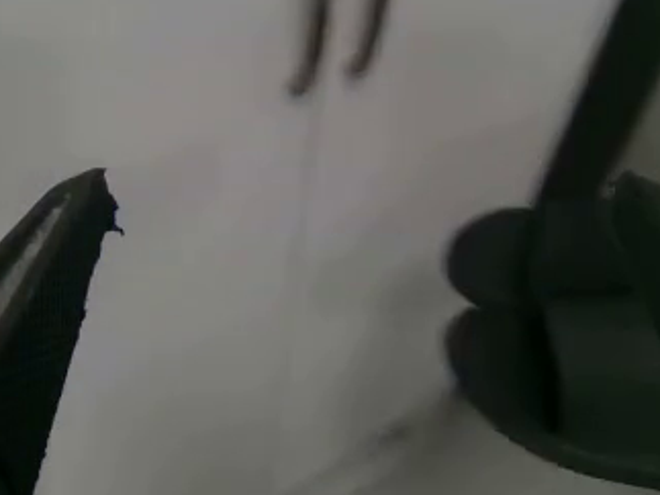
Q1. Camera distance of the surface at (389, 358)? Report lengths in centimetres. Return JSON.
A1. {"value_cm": 46.3}

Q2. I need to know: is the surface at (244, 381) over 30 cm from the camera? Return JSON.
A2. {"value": true}

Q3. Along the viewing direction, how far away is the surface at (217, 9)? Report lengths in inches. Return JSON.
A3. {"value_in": 8.9}

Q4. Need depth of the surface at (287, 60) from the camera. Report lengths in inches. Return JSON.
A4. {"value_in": 10.2}

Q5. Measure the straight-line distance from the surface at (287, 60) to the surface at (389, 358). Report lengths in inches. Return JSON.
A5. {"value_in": 10.2}

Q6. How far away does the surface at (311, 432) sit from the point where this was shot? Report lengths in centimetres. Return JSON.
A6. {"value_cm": 45.0}

